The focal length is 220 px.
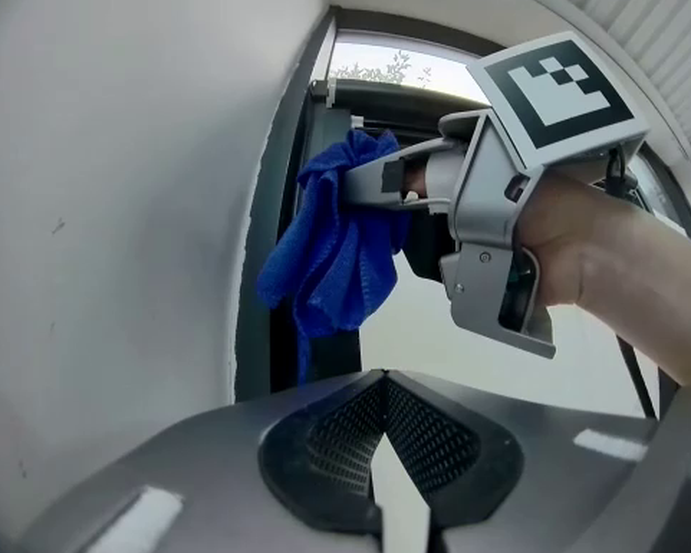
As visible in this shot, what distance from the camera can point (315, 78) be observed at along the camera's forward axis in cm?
29.4

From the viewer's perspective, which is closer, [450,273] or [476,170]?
[476,170]

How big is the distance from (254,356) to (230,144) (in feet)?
0.54

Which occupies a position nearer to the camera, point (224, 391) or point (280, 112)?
point (224, 391)

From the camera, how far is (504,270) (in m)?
0.10

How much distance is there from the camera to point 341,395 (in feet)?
0.22

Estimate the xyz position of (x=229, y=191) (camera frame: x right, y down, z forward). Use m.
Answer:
(-0.093, -0.065, 0.159)

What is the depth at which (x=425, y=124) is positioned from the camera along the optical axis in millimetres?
256

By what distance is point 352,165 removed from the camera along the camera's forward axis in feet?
0.50

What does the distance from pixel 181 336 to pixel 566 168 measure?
0.22 metres

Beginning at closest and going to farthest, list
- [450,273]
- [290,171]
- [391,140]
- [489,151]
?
[489,151] → [450,273] → [391,140] → [290,171]

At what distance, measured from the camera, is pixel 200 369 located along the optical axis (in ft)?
0.39

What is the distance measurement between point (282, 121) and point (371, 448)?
0.32 metres

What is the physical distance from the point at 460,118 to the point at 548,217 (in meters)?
0.07

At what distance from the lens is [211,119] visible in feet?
0.40

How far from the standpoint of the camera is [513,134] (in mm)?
76

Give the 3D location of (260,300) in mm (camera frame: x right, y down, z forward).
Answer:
(-65, 19, 164)

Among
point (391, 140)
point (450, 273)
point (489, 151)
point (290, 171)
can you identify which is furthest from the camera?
point (290, 171)

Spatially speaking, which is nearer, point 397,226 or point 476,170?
point 476,170

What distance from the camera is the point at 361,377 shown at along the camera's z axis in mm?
82

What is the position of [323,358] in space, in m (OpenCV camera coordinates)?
(-0.017, 0.061, 0.158)

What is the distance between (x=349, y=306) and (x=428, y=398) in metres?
0.09

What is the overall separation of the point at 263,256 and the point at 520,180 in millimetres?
182
